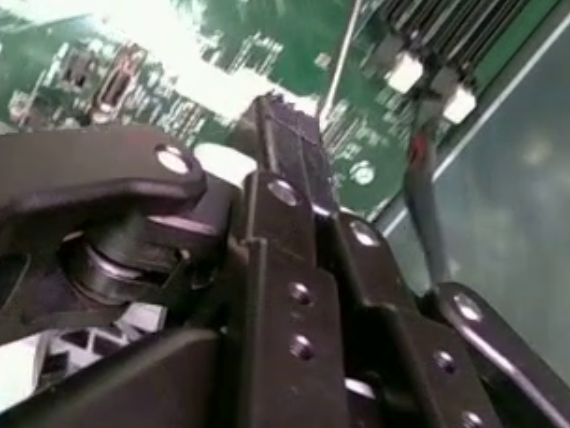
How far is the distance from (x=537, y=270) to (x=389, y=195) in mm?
77

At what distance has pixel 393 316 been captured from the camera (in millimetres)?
108

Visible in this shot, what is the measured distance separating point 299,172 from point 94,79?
11.4 cm

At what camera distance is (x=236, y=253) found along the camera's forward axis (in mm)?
110

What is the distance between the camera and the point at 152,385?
3.11 inches

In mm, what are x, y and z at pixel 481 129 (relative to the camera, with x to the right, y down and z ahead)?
(61, -26, 238)

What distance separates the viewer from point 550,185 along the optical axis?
203 mm

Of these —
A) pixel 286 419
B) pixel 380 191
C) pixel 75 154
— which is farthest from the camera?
pixel 380 191

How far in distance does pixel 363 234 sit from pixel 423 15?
11.4 centimetres

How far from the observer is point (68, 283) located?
11.2 cm

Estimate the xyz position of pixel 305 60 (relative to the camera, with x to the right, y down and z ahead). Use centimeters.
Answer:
(0.6, -4.8, 23.4)

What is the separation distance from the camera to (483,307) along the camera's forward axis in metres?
0.130

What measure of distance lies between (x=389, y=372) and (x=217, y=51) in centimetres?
15.2

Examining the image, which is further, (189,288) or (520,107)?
(520,107)

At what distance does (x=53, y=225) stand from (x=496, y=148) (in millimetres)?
163

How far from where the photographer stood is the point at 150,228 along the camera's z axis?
0.361ft

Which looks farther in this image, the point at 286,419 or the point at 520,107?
the point at 520,107

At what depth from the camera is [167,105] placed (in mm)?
238

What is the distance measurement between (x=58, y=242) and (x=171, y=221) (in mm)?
18

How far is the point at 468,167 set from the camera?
23.5 centimetres

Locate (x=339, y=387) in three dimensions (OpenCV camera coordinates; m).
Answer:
(0.006, 0.020, 0.085)

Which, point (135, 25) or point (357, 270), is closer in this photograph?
point (357, 270)

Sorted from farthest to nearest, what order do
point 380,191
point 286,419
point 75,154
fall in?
1. point 380,191
2. point 75,154
3. point 286,419
